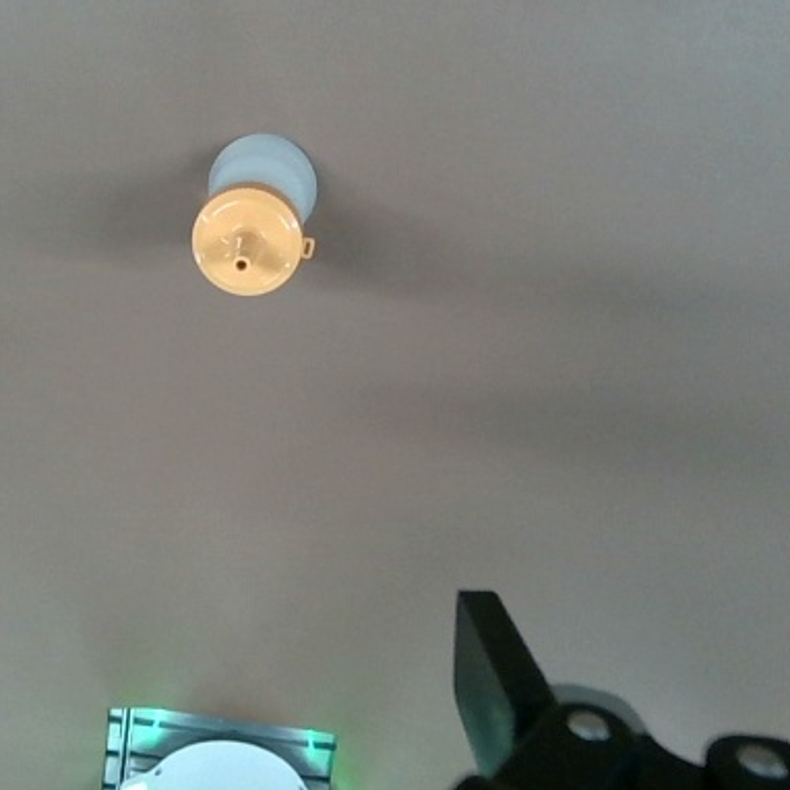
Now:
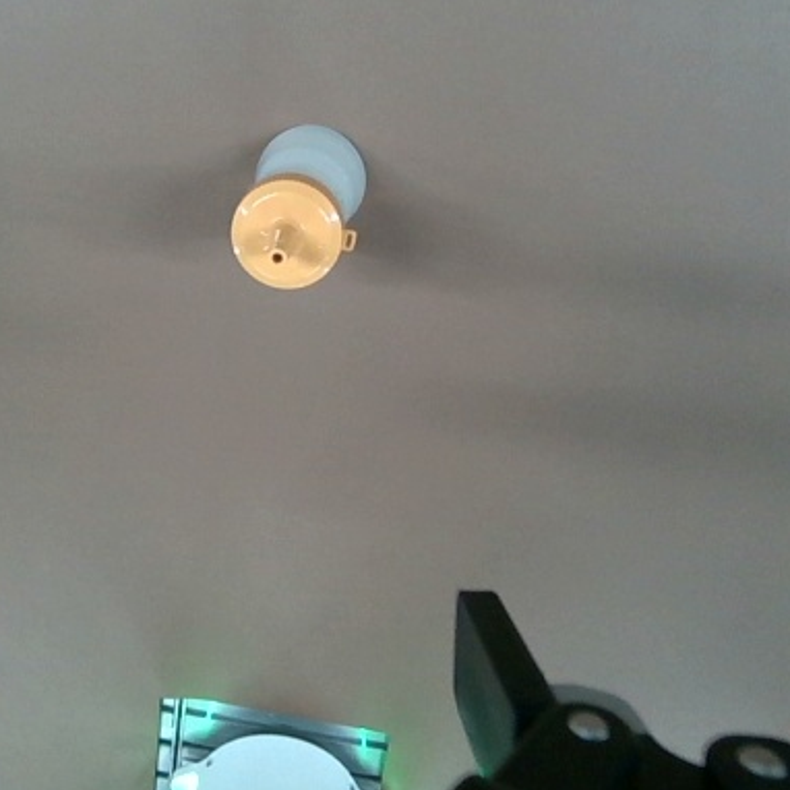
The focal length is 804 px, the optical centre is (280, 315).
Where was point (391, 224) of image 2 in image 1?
[343, 232]
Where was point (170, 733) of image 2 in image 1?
[117, 743]
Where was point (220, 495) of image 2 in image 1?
[169, 502]
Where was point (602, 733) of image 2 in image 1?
on the gripper
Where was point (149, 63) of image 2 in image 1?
[101, 69]
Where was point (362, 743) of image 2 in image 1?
[310, 745]
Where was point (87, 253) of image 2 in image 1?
[36, 259]
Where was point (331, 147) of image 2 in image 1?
[285, 156]
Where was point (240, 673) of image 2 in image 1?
[189, 680]
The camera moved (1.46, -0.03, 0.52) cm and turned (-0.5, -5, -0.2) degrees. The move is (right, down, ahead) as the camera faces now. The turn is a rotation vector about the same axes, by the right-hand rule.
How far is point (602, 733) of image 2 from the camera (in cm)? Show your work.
Same point in image 1: it moves with the camera, so can't triangulate
Depth ≈ 10.2 cm
